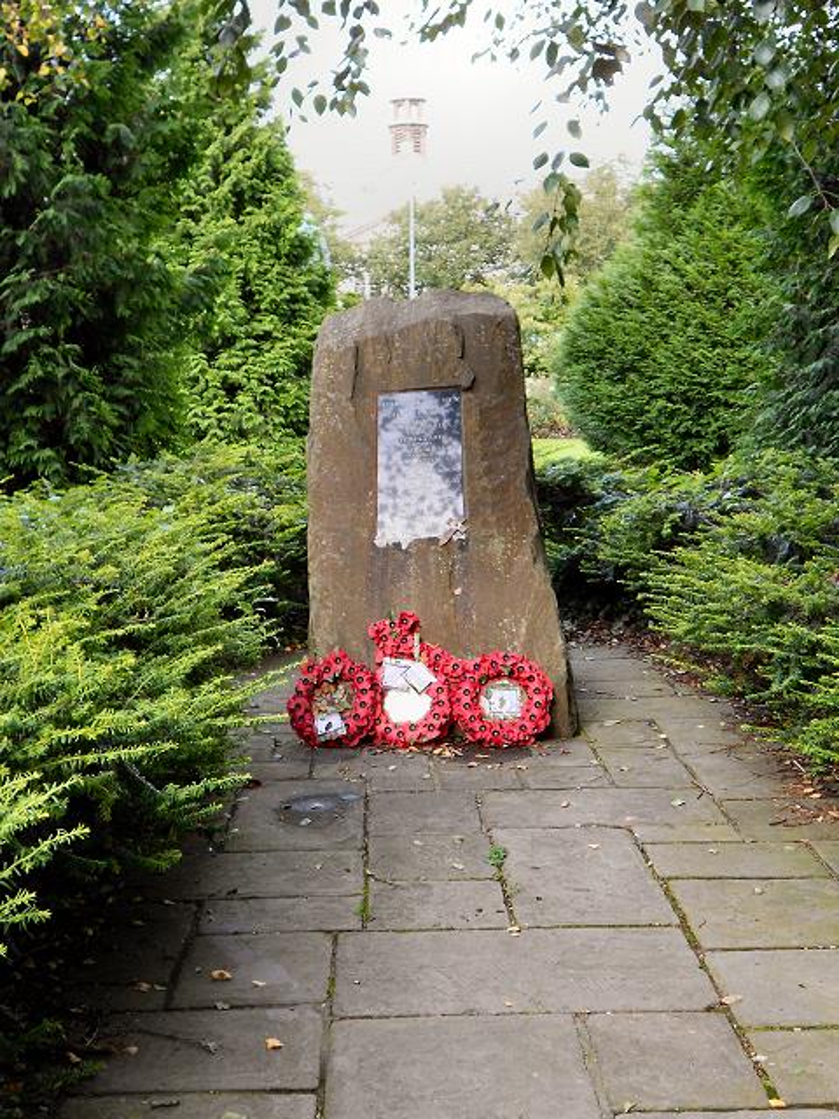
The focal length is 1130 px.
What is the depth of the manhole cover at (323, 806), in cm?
387.7
